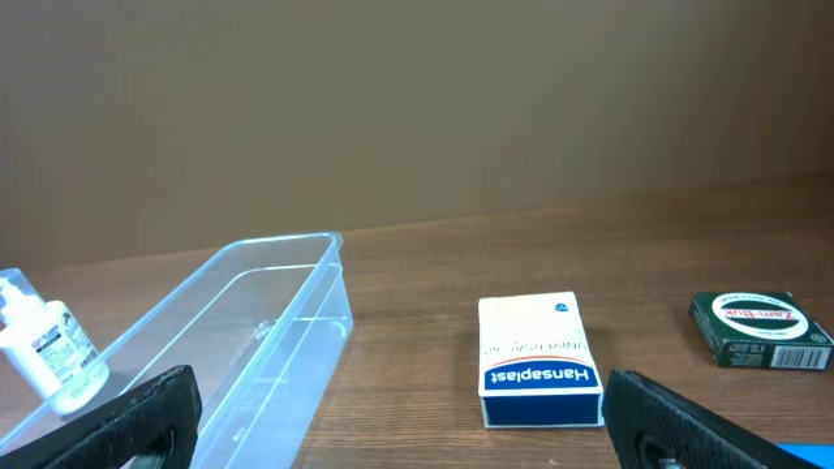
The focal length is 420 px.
Along the approach direction, how far is the dark green tin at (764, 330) past the fingertips? Tell me briefly. Answer: That'd be 17.3 cm.
Side of the dark green tin with respect to the end effector: left or right? Tell me briefly. Answer: Right for the dark green tin.
